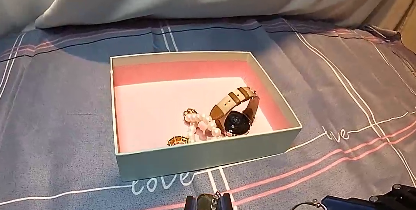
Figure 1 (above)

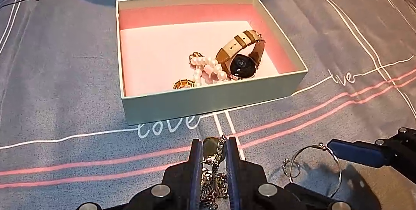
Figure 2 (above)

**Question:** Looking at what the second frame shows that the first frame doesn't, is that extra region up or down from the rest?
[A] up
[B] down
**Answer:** [B]

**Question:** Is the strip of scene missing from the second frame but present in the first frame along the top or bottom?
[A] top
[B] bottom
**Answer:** [A]

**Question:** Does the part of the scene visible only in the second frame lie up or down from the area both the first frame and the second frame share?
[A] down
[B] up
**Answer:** [A]

